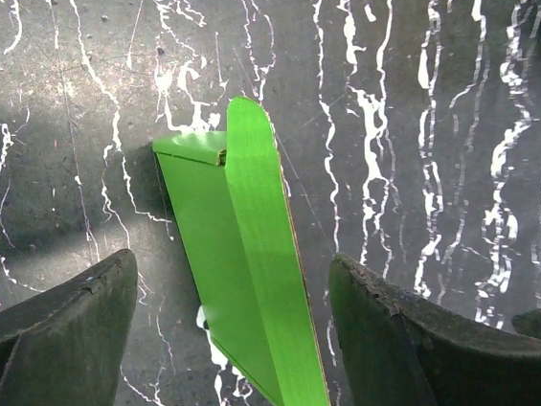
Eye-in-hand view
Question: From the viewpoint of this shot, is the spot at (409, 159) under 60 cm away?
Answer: Yes.

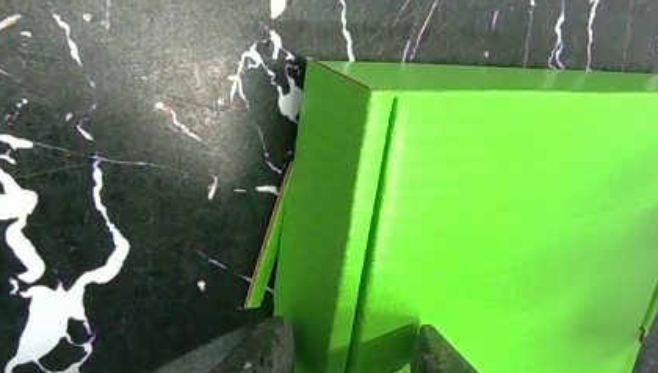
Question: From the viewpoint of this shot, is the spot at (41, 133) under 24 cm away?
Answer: Yes.

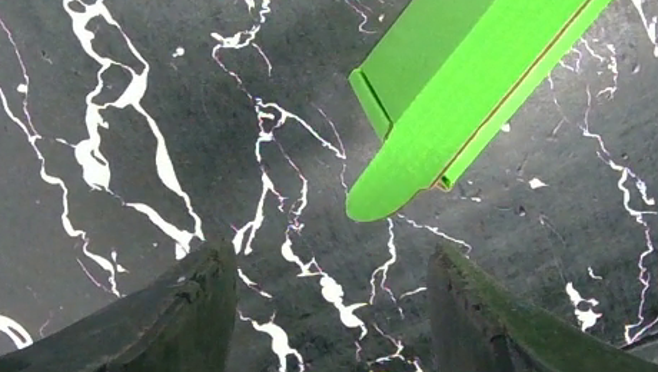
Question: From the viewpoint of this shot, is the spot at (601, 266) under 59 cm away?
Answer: Yes.

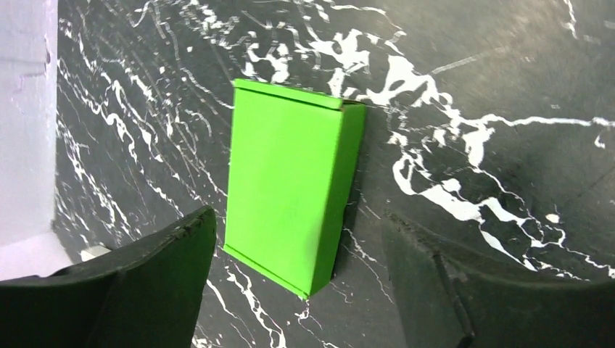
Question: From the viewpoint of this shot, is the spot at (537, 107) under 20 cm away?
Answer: Yes.

